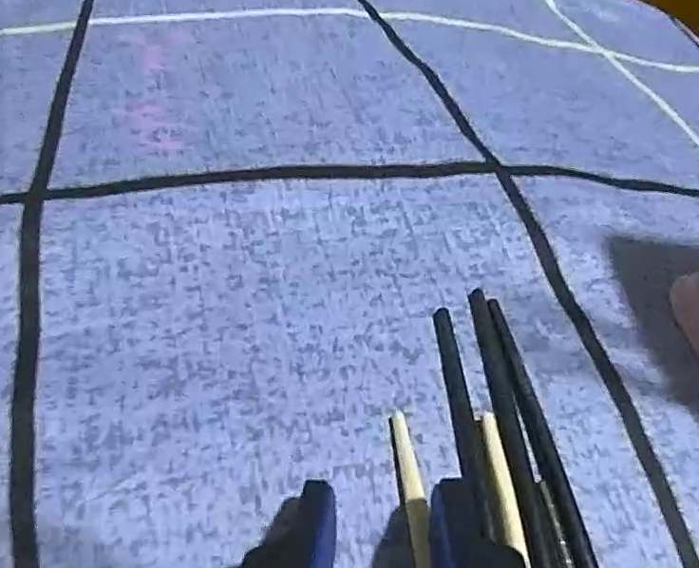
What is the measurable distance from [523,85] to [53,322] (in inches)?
9.60

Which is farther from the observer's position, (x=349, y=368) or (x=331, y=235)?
(x=331, y=235)

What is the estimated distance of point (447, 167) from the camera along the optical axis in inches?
8.41

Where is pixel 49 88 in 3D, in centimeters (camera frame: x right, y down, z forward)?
(-13.0, -8.8, 22.2)

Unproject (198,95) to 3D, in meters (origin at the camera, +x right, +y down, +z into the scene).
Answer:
(-0.062, -0.078, 0.227)

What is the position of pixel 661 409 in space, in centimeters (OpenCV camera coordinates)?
(9.5, 3.7, 15.8)

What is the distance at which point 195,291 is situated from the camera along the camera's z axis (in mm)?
161

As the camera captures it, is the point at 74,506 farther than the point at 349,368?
No

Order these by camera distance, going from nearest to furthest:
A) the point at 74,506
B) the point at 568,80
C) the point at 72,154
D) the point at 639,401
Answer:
the point at 74,506
the point at 639,401
the point at 72,154
the point at 568,80

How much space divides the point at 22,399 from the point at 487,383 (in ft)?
0.406

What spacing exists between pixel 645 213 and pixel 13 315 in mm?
236

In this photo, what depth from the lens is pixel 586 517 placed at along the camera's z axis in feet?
0.433

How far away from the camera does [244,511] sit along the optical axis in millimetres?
122

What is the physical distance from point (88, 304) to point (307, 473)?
0.252 ft

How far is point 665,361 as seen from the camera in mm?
171

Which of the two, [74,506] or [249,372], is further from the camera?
[249,372]

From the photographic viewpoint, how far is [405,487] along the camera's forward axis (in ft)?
0.431

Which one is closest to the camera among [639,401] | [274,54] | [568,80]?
[639,401]

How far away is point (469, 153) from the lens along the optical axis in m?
0.222

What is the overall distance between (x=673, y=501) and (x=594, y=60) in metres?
0.300

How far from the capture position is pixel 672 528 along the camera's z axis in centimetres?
13.1

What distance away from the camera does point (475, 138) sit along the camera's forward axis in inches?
9.09

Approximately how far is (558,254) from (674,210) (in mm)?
87
